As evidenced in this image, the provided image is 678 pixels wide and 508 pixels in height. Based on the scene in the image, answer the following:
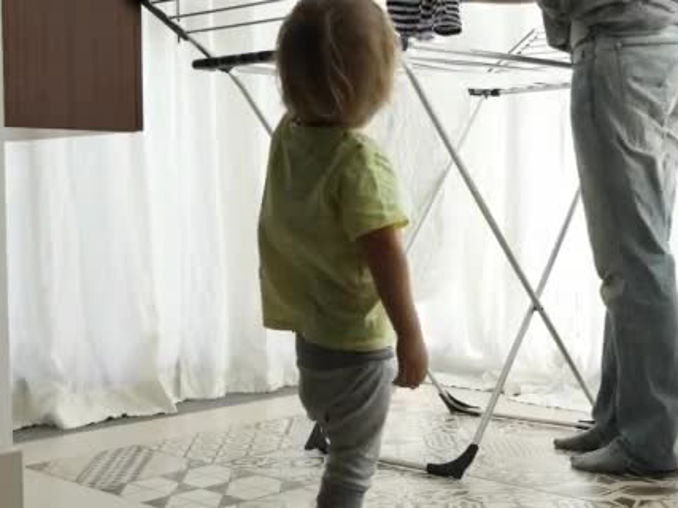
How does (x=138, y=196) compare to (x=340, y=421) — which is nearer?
(x=340, y=421)

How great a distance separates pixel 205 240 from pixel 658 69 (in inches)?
51.8

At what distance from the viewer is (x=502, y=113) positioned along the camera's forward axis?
9.94ft

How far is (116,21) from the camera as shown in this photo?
5.52ft

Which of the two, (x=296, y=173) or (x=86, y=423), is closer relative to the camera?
(x=296, y=173)

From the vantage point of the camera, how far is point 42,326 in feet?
8.12

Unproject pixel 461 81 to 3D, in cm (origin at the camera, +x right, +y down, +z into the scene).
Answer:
(29, -40, 262)

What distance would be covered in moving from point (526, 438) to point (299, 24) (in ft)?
4.04

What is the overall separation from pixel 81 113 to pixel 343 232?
56cm

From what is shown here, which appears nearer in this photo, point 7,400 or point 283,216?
point 283,216

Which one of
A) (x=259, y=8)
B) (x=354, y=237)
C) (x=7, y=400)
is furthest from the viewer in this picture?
(x=259, y=8)

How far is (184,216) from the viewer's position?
9.05 ft

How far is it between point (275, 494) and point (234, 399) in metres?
0.96

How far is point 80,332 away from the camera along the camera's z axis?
100 inches

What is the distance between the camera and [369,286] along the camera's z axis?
4.18 ft

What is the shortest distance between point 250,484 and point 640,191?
0.81 metres

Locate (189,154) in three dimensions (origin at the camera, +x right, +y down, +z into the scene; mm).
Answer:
(-367, -244, 2789)

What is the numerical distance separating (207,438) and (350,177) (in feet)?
3.76

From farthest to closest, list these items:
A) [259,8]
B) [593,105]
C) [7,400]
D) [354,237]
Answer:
[259,8]
[593,105]
[7,400]
[354,237]

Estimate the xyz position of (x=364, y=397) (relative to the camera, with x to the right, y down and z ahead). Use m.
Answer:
(0.03, 0.16, 1.29)

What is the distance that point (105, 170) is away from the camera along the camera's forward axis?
8.47 feet

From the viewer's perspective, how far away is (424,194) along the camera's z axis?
101 inches

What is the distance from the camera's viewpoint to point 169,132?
2.73 m
